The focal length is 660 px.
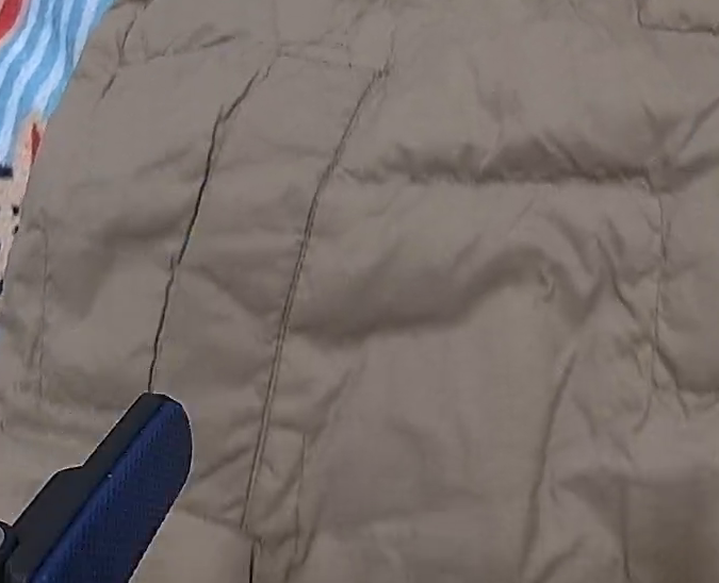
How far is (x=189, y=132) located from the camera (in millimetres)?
201

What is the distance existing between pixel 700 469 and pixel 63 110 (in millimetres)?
247

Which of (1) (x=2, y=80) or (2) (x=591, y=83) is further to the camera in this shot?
(1) (x=2, y=80)

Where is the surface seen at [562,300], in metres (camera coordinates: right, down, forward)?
(0.054, 0.003, 0.171)

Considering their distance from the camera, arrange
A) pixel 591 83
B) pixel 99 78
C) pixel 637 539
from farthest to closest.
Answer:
pixel 99 78, pixel 591 83, pixel 637 539

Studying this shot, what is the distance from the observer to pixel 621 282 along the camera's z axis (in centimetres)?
16.9

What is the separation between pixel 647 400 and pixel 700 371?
0.68 inches

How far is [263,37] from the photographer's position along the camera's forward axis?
0.701ft

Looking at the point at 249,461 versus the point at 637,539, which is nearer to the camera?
the point at 637,539

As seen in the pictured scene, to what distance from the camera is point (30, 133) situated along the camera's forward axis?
0.250 meters

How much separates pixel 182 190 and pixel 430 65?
0.283ft

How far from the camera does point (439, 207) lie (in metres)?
0.180

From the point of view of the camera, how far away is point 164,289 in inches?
7.65

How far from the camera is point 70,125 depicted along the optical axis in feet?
0.730

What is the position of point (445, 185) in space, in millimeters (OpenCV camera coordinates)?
(24, -30, 181)

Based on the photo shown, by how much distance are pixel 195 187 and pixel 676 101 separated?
14.7 centimetres

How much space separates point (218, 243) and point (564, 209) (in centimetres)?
10.0

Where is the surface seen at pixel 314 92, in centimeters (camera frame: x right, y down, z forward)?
(-1.5, -6.2, 19.9)

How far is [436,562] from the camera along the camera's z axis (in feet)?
0.543

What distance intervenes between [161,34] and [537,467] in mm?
197

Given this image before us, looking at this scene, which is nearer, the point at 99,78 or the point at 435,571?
the point at 435,571

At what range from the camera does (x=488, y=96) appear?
185 millimetres

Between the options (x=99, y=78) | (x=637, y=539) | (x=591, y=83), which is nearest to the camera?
(x=637, y=539)
